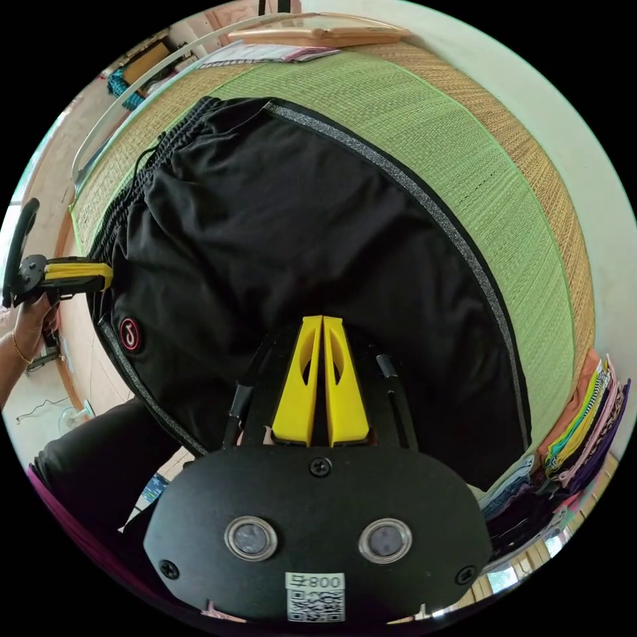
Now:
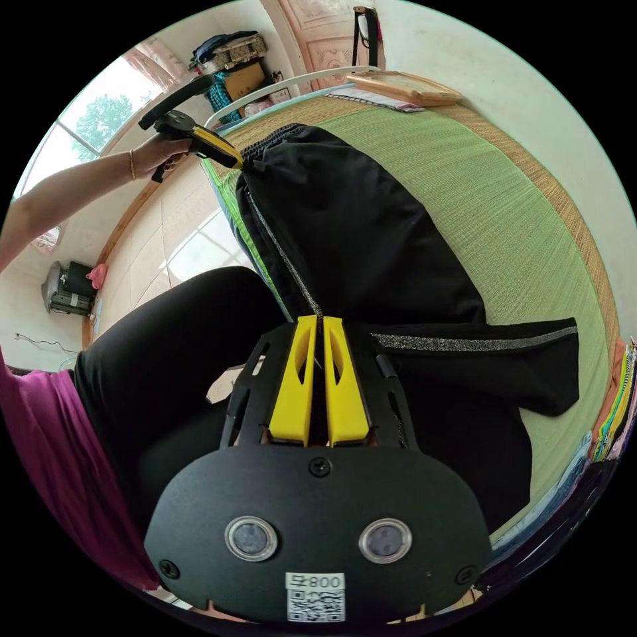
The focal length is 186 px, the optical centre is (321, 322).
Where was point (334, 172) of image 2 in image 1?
[157, 273]
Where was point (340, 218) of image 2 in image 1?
[180, 359]
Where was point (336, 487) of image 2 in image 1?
on the gripper
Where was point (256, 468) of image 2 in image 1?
on the gripper
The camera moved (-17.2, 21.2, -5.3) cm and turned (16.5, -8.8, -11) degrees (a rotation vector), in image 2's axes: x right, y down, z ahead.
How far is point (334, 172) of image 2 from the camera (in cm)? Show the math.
In image 1: (157, 273)
Lens distortion: too large to triangulate
Depth by eye ~ 25.1 cm
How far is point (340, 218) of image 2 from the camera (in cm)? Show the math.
In image 1: (180, 359)
Lens distortion: too large to triangulate
Depth by eye ~ 23.8 cm
